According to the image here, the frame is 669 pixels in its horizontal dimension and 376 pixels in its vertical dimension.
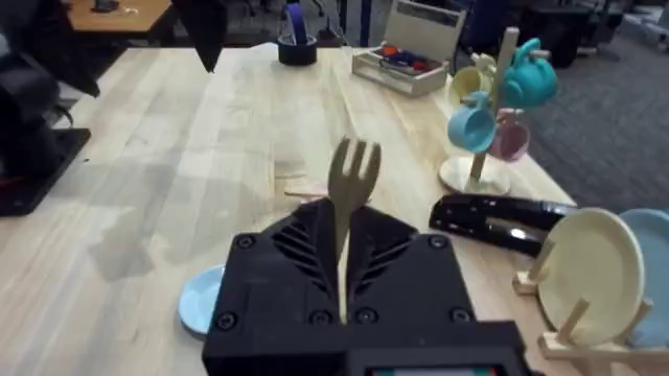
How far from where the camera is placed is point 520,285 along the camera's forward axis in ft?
1.27

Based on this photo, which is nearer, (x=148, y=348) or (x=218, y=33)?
(x=148, y=348)

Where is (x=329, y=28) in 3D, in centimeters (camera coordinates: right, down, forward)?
(-7.8, -126.9, 314.8)

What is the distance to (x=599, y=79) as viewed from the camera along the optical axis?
3300 mm

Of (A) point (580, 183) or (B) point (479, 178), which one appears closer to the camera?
(B) point (479, 178)

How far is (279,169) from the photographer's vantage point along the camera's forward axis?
0.56 m

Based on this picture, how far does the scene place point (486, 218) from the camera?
17.30 inches

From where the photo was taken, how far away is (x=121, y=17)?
4.170 feet

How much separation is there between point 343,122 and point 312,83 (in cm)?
19.1

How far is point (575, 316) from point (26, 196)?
60.5 cm

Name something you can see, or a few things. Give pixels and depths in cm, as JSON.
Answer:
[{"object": "black stapler", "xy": [502, 221], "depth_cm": 44.3}, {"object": "mug tree", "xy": [497, 110], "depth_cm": 48.1}]

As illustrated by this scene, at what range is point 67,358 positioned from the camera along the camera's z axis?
12.56 inches

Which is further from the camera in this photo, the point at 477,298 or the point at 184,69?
the point at 184,69

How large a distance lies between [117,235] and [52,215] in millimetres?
95

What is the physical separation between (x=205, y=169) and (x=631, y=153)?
2.65 metres

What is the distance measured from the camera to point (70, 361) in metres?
0.32

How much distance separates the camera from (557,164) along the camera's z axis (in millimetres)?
2198

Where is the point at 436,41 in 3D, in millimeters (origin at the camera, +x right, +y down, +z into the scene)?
(207, -302, 814)
